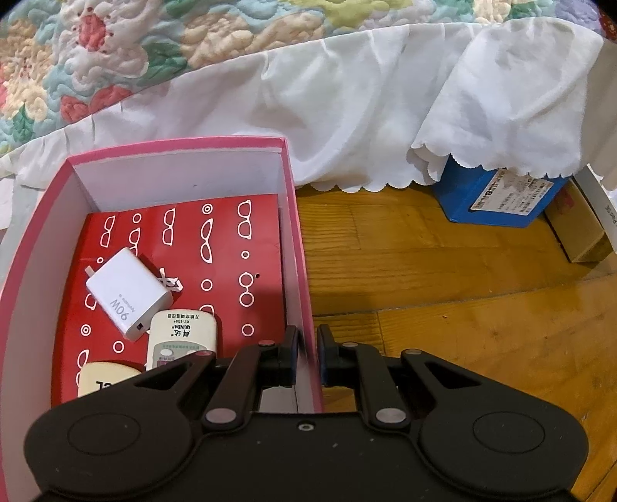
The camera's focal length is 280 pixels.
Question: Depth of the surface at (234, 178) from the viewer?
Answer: 23.6 centimetres

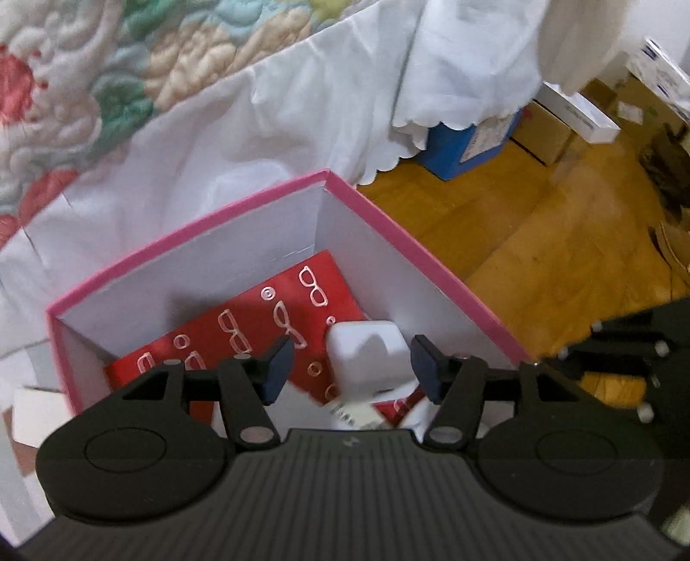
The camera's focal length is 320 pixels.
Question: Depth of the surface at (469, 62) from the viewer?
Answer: 27.1 centimetres

